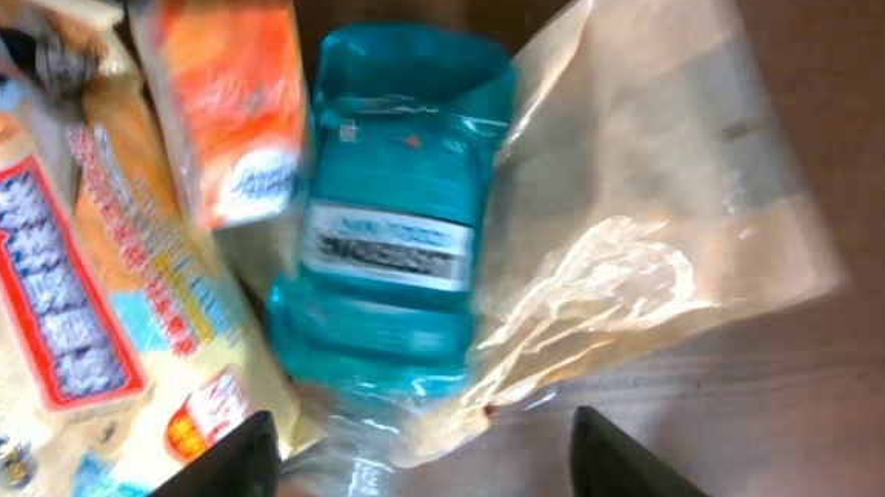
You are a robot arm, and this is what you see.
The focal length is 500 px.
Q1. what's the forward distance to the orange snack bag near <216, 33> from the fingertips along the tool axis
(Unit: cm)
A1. 9.9 cm.

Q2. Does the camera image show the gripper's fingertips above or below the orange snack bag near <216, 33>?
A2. Below.

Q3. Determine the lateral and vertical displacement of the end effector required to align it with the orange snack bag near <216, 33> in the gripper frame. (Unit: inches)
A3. 2.6 in to the left and 2.7 in up.

